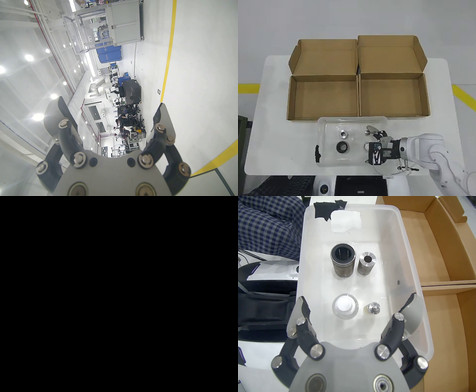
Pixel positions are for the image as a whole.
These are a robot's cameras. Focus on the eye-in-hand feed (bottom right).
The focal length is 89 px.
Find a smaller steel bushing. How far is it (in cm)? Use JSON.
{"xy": [366, 264], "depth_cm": 19.8}
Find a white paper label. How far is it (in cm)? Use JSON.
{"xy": [345, 220], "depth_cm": 20.3}
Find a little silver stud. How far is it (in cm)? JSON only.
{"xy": [374, 308], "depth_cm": 17.7}
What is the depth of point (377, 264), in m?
0.26
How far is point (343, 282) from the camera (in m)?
0.24
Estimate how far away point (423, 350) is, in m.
0.13
